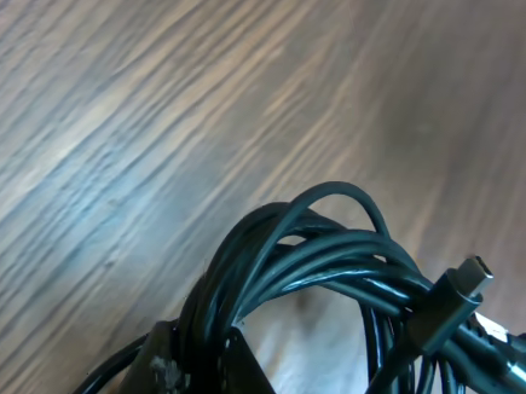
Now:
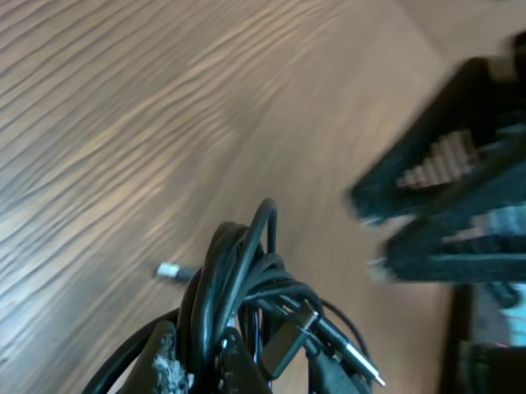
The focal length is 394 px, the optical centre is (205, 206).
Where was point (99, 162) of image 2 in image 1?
[199, 23]
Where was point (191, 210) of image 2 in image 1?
[328, 73]
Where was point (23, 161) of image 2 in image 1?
[107, 34]
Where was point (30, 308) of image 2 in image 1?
[134, 206]
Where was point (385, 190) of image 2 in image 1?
moved
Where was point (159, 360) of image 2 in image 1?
on the gripper
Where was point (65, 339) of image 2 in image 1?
[177, 240]
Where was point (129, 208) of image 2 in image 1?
[243, 78]
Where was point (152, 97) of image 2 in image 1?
out of view
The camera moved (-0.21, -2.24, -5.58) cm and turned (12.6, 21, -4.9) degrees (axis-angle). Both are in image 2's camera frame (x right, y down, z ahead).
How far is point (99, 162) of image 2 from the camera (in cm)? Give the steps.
Match in image 1: (199, 23)
Lens distortion: small
With the camera's turn undone = (199, 23) rotated by (-12.6, -21, 4.9) degrees = (65, 106)
Shift in y = 106 - 162 = -56 px
Pixels from centre = 106 - 206 = -100 px
Depth = (focal length * move down - pixels from centre * move ahead) / shift = (394 * (-2.24) - (-100) * (-5.58)) / (-56) = (-882.56 - 558) / (-56) = -1440.56 / (-56) = 25.7 cm
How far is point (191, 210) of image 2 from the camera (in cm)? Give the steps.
Match in image 1: (328, 73)
Lens distortion: small
With the camera's turn undone = (328, 73) rotated by (-12.6, -21, 4.9) degrees = (184, 173)
Shift in y = 173 - 210 = -37 px
Pixels from centre = 173 - 206 = -33 px
Depth = (focal length * move down - pixels from centre * move ahead) / shift = (394 * (-2.24) - (-33) * (-5.58)) / (-37) = (-882.56 - 184.14) / (-37) = -1066.7 / (-37) = 28.8 cm
